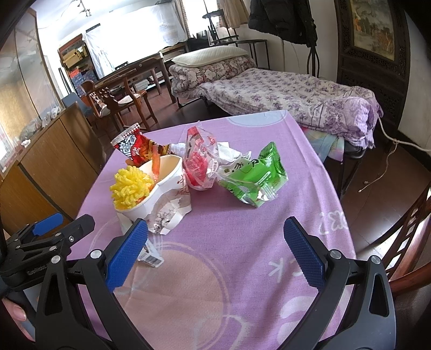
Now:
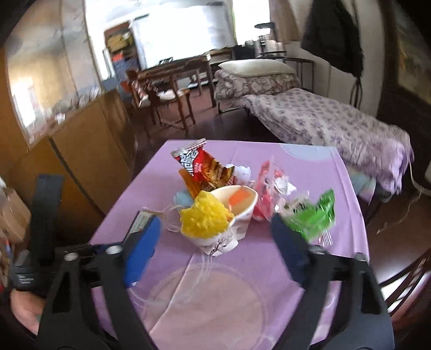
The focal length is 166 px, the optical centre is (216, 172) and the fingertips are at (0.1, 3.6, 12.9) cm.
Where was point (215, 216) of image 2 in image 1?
[130, 183]
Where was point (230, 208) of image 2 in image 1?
[155, 177]
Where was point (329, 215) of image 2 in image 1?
[277, 171]
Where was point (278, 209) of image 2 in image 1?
[210, 172]
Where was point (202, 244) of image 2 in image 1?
[133, 216]
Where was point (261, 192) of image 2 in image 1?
[196, 160]
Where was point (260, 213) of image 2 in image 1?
[196, 181]
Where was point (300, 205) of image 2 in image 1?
[238, 164]
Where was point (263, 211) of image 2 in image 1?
[196, 177]
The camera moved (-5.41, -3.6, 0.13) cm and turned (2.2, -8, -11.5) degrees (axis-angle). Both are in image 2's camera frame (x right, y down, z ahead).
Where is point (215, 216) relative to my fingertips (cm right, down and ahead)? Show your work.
Match in image 1: (130, 183)
Lens distortion: too large to triangulate
Depth ~ 13.8 cm
Right of the camera = (x - centre x) * depth / focal length = (215 - 216) * 13.8 / 166 = -0.1 cm
Down from the camera = (y - centre y) * depth / focal length = (216 - 172) * 13.8 / 166 = 3.7 cm
Offset = (right, down, depth) - fingertips = (-0.1, 3.7, 13.8) - (0.1, 3.6, 12.9) = (-0.2, 0.1, 0.9) cm
Is that point where the fingertips would close? maybe
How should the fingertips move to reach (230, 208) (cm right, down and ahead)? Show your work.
Match in image 1: (155, 177)
Lens distortion: small
Corrected for the turn = (155, 177) rotated by (-2.2, 8, 11.5) degrees = (180, 174)
Shift in x = 180 - 230 = -50 px
Pixels from centre = 180 - 216 = -36 px
Depth = (focal length * move right - pixels from centre * move ahead) / shift = (166 * (-5.41) - (-36) * 0.13) / (-50) = (-898.06 - (-4.68)) / (-50) = -893.38 / (-50) = 17.9 cm
Right of the camera = (x - centre x) * depth / focal length = (230 - 216) * 17.9 / 166 = 1.5 cm
Down from the camera = (y - centre y) * depth / focal length = (208 - 172) * 17.9 / 166 = 3.9 cm
Offset = (right, down, depth) - fingertips = (1.5, 3.9, 17.9) - (0.1, 3.6, 12.9) = (1.4, 0.3, 5.0) cm
Is that point where the fingertips would close? no
